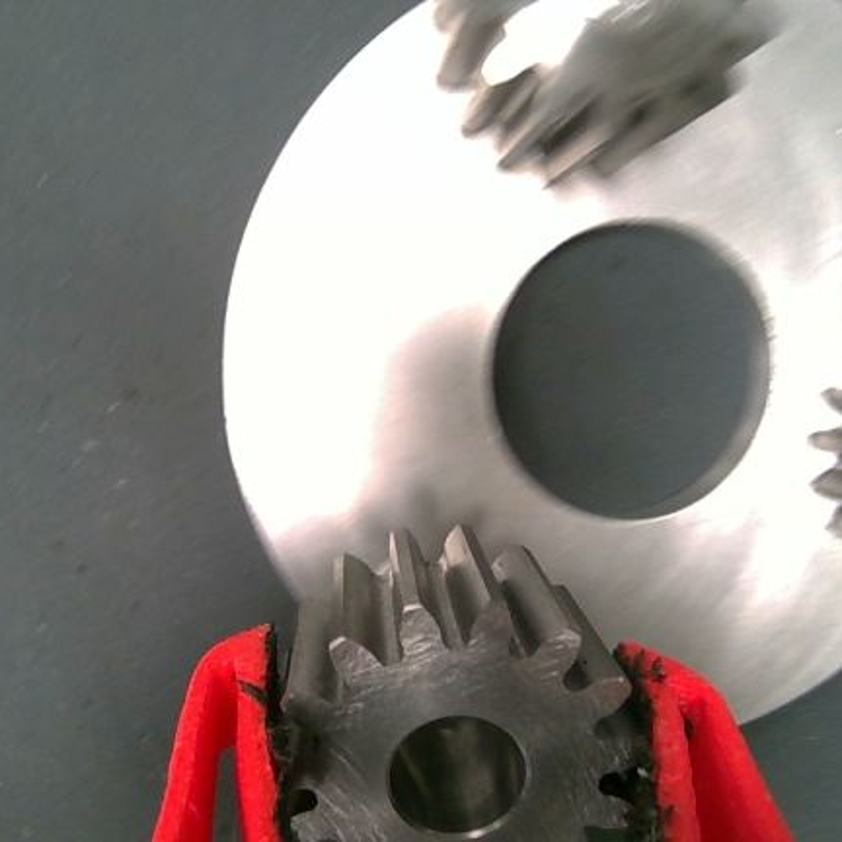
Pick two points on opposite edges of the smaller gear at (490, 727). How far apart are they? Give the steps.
Actual size ≈ 3.4 cm
Endpoints: (303, 740), (614, 719)
Size in pixels = sqrt((614 - 303)^2 + (740 - 719)^2) = 312 px
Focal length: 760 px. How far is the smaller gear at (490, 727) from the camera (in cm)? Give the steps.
Depth = focal length * actual size / size in pixels = 760 * 3.4 / 312 = 8.3 cm
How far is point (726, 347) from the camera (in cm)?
13.8
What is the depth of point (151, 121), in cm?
12.7
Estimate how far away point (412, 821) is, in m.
0.082
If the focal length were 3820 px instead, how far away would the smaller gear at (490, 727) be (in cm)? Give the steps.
Depth = focal length * actual size / size in pixels = 3820 * 3.4 / 312 = 41.6 cm
